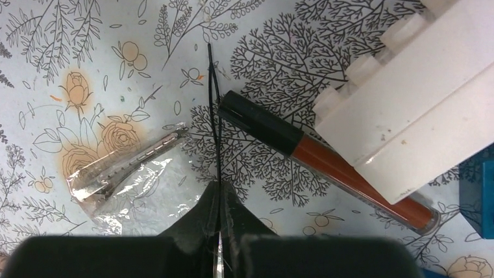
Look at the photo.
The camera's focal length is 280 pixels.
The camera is 131 mm above the work surface.
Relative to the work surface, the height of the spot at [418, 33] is 31 mm.
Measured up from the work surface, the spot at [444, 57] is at 32 mm.
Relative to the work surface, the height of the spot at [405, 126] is 31 mm.
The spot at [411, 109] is 32 mm above the work surface.
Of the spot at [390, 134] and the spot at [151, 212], the spot at [151, 212] is lower.
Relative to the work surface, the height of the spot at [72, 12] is 0 mm.
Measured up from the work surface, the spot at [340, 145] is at 31 mm.
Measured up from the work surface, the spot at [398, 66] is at 32 mm.
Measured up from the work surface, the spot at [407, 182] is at 31 mm.
